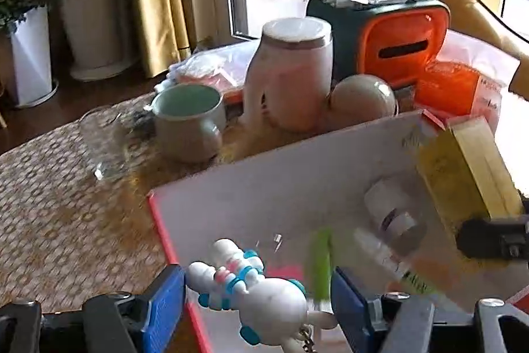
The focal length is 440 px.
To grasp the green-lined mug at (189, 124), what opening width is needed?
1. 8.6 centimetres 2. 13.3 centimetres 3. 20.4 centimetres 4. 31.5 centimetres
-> 1
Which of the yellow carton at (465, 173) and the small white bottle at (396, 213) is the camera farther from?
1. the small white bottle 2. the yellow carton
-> 1
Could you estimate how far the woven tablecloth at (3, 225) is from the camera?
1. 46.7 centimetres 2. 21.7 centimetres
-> 1
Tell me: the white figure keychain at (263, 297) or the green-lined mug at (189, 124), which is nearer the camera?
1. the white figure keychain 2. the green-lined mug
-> 1
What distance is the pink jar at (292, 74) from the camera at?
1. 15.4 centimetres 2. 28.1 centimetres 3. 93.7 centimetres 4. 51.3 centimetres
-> 4
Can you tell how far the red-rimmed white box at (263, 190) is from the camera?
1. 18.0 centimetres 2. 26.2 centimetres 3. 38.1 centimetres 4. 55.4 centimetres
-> 3
